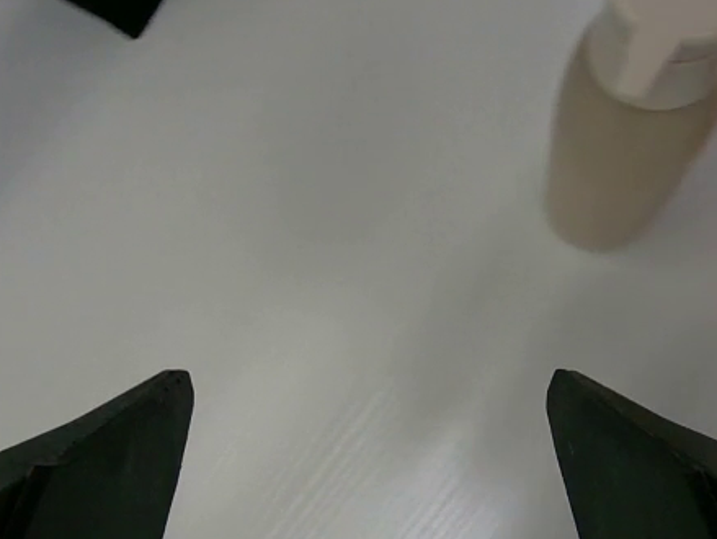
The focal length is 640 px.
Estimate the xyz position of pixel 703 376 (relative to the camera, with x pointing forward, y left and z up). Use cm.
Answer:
(31.8, -17.6, -5.5)

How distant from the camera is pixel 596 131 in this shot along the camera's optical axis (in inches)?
9.19

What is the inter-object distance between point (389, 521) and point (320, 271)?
0.147m

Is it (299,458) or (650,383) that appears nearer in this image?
(650,383)

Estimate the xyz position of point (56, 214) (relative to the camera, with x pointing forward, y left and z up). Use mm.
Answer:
(437, 204, 37)

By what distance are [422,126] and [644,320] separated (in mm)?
167

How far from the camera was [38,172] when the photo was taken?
44.8 centimetres

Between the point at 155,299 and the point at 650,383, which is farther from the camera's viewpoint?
the point at 155,299

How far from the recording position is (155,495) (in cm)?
12.8

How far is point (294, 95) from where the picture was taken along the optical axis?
0.409 m

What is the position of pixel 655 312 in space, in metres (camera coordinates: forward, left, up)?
(0.330, -0.156, -0.023)

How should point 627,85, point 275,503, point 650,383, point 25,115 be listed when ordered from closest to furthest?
point 627,85 < point 650,383 < point 275,503 < point 25,115

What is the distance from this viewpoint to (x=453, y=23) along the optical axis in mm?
392

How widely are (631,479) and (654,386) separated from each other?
0.819ft

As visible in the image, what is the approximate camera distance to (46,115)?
456mm

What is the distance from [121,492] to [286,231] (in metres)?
0.287

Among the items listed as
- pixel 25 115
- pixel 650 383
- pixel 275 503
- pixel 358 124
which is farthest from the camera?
pixel 25 115

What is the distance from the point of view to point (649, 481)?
9.3cm

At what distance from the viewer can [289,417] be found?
0.367m

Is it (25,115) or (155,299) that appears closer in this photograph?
(155,299)

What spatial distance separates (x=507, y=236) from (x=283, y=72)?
178mm

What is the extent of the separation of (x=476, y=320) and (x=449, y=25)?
0.594 feet

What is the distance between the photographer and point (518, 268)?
35.2 cm
